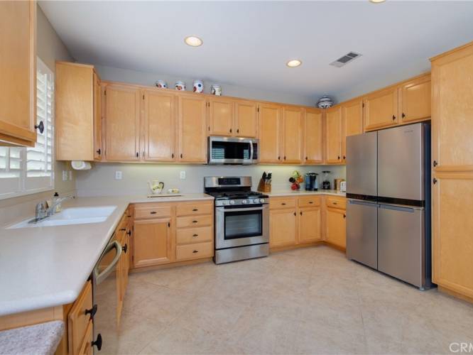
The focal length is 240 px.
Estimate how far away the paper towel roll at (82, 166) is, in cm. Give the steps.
Opposite edges: (70, 165), (91, 165)
Actual span: about 22.3 cm
Span in the image = 91 - 70 = 21 px
Depth = focal length * actual span / span in the image = 240 * 22.3 / 21 = 254.9 cm
